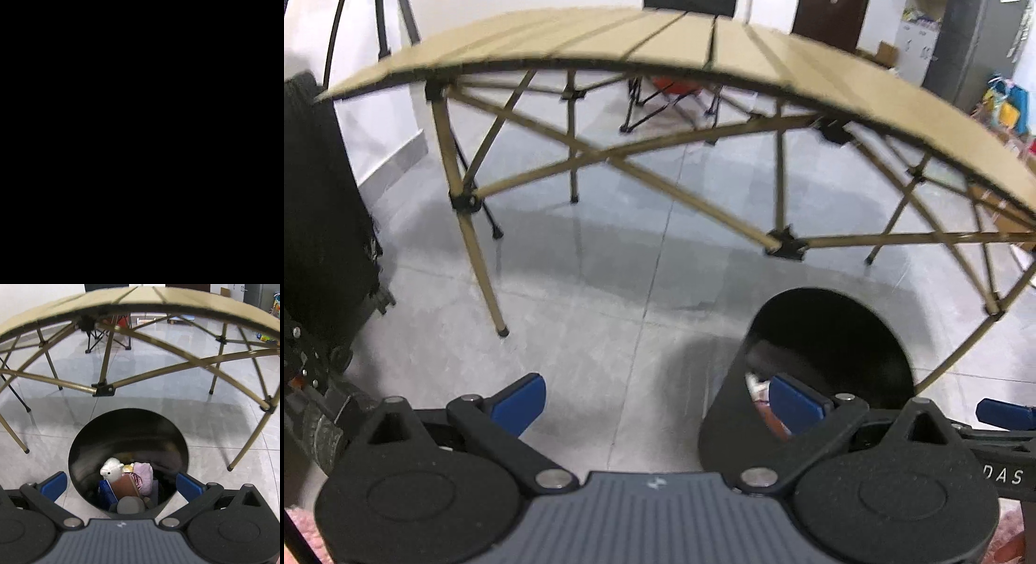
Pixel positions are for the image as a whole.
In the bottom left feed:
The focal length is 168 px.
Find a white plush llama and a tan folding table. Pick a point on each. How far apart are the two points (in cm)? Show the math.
White plush llama: at (111, 469), depth ≈ 44.3 cm
Tan folding table: at (121, 300), depth ≈ 16.0 cm
Offset across the image ≈ 26.4 cm
Depth offset = 44.3 − 16.0 = 28.3 cm
Straight-line distance = √(offset across the image² + depth offset²) = √(26.4² + 28.3²) = 38.7 cm
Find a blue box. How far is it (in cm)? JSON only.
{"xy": [105, 492], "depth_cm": 41.0}
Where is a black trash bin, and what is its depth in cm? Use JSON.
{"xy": [79, 451], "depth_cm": 34.0}
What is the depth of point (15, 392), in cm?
74.3
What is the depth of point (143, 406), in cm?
74.9
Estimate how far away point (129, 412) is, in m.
0.363
